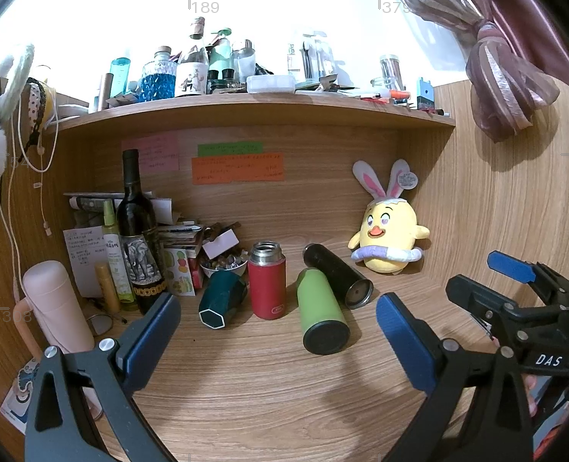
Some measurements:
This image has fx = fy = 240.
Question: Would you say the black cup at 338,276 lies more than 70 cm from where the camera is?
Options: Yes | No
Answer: No

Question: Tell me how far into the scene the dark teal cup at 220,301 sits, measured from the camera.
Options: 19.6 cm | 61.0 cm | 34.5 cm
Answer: 34.5 cm

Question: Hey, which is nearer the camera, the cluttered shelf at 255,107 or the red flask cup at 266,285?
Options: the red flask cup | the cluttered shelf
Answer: the cluttered shelf

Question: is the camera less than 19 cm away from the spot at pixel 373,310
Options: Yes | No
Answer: No

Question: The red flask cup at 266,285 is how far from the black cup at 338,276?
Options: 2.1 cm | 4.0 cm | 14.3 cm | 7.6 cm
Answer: 14.3 cm

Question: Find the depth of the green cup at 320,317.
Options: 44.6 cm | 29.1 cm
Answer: 29.1 cm

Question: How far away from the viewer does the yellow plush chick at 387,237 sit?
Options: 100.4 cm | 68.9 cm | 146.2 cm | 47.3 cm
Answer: 47.3 cm

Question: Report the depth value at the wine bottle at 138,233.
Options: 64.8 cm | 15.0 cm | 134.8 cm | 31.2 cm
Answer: 31.2 cm

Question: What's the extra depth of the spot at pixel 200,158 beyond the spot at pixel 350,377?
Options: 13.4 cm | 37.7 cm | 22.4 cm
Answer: 22.4 cm

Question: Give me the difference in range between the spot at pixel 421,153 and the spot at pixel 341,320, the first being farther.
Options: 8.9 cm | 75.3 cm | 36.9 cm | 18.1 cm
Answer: 18.1 cm

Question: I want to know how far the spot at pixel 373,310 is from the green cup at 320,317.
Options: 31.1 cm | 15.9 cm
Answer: 15.9 cm

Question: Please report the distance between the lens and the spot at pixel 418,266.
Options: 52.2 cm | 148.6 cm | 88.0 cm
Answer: 52.2 cm

